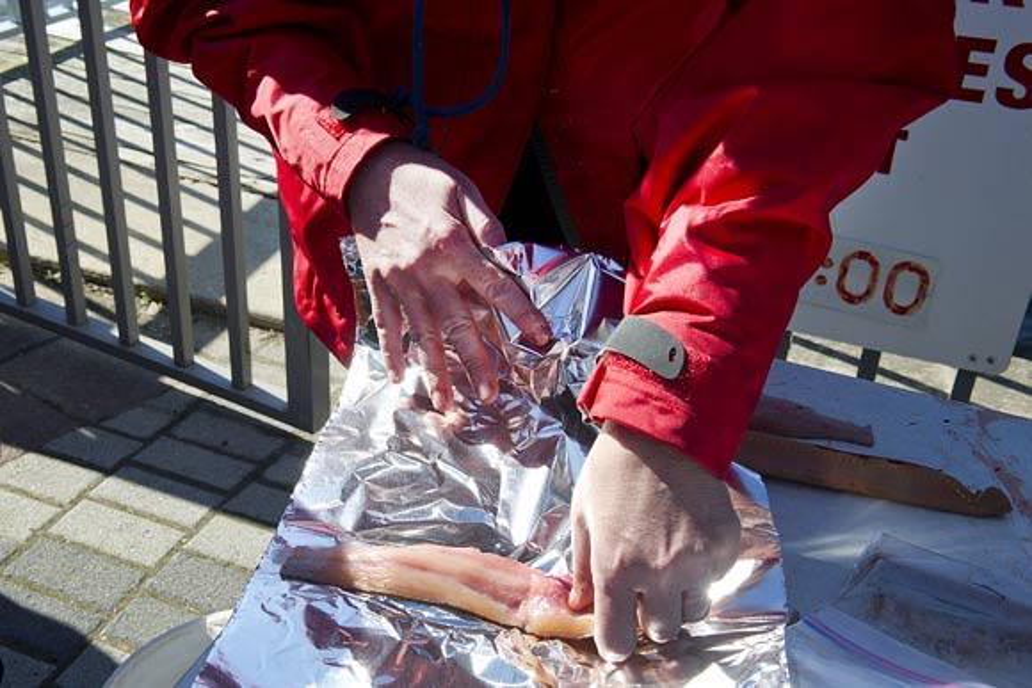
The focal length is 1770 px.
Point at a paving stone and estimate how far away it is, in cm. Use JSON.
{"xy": [84, 575], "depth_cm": 231.6}
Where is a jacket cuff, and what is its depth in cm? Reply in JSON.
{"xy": [680, 400], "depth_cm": 122.0}
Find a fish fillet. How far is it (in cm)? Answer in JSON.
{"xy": [449, 584], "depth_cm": 133.5}
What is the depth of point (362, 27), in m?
1.488
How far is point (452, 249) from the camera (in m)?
1.311
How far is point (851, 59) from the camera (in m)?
1.297
